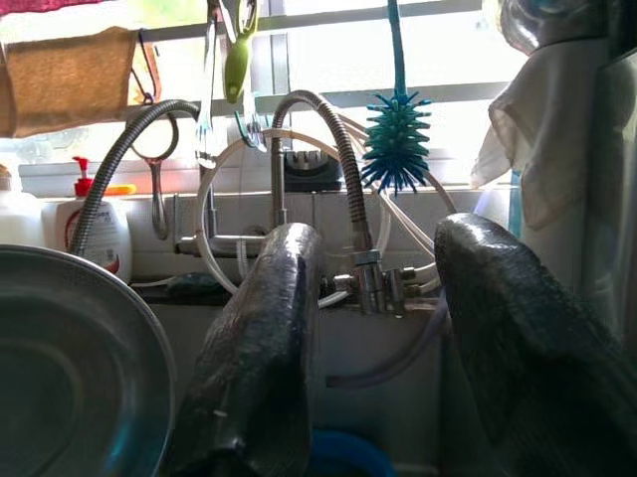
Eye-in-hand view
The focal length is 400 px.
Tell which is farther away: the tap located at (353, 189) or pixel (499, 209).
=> pixel (499, 209)
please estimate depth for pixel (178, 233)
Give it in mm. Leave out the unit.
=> 545
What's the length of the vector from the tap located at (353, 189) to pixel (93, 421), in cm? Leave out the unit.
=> 24.9
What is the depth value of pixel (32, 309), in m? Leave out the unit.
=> 0.236
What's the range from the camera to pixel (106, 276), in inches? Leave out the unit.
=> 10.2
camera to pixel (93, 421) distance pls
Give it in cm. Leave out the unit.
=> 24.5
